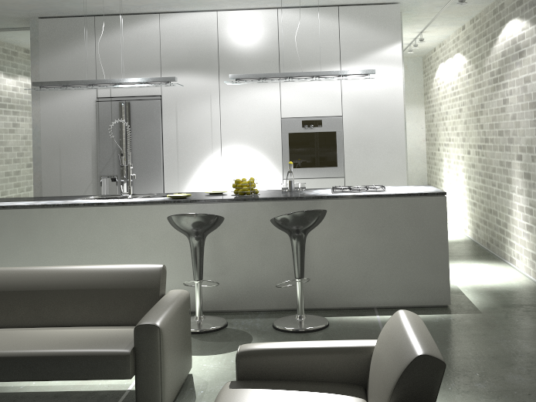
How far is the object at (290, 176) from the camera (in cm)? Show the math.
Opposite edges: (290, 160), (290, 191)
Physical size ~ 29.4 cm
Size in the image = 191 - 160 = 31 px
Focal length ~ 680 px
Depth = focal length * physical size / size in the image = 680 * 29.4 / 31 = 644.9 cm
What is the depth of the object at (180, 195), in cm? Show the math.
Opposite edges: (166, 195), (190, 195)
Physical size ~ 21.7 cm
Size in the image = 190 - 166 = 24 px
Depth = focal length * physical size / size in the image = 680 * 21.7 / 24 = 614.8 cm
